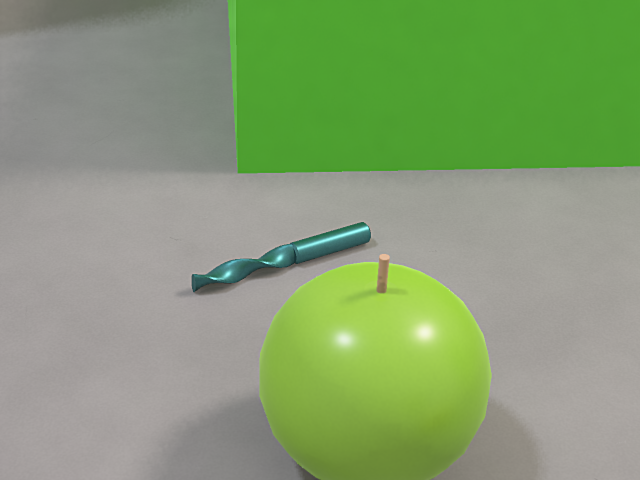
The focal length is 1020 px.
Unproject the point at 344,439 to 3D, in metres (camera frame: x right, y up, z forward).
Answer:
(0.006, -0.047, 0.241)

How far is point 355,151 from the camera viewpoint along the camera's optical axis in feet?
1.322

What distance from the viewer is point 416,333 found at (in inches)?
9.58

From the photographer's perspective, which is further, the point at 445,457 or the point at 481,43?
the point at 481,43

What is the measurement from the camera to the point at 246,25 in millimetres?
369

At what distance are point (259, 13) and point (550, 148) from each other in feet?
0.427

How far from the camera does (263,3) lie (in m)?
0.365

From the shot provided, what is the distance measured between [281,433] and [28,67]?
0.285 m

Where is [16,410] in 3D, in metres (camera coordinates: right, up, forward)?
(-0.086, -0.048, 0.291)

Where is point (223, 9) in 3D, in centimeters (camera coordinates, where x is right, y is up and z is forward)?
(-5.1, 12.2, 54.2)

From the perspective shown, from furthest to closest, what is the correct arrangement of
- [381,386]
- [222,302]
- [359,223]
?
[359,223] > [222,302] > [381,386]

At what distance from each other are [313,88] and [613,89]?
0.385 feet

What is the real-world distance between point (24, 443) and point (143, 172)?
0.146 meters

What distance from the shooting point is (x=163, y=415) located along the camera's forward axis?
29.2cm

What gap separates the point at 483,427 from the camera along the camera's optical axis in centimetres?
29.2

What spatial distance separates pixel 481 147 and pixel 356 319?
0.181 meters

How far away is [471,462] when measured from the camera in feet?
0.922

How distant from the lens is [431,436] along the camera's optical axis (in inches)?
9.55

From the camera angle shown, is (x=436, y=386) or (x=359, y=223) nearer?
(x=436, y=386)

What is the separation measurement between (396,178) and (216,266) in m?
0.091

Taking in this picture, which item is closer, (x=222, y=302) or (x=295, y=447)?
(x=295, y=447)

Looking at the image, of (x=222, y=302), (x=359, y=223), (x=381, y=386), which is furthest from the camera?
(x=359, y=223)

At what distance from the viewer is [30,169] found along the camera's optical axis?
0.400m
